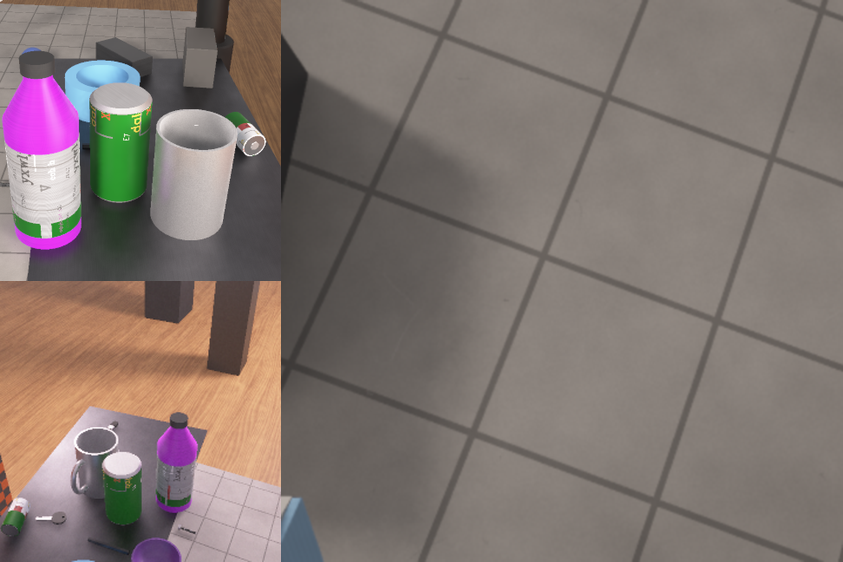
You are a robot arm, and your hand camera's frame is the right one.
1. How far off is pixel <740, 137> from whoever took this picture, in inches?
Pixel <740, 137> sits about 9.7 inches away.
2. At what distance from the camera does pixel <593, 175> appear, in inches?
About 9.6 inches.
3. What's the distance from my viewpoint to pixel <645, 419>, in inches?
Approximately 9.0 inches.
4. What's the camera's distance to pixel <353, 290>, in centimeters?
Approximately 23.5 centimeters.
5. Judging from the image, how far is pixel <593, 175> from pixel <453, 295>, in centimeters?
Roughly 5.9 centimeters in a straight line.
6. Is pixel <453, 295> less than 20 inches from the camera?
yes
